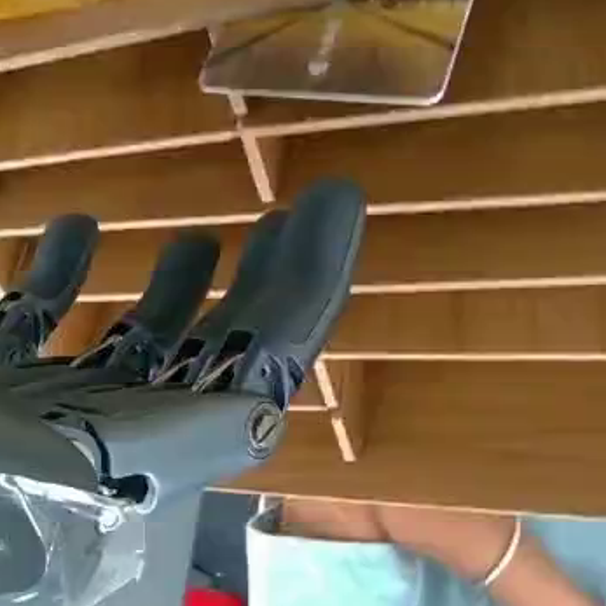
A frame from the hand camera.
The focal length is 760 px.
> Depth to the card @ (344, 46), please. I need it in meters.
About 0.165m.
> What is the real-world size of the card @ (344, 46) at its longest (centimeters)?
It's 5.7cm long.
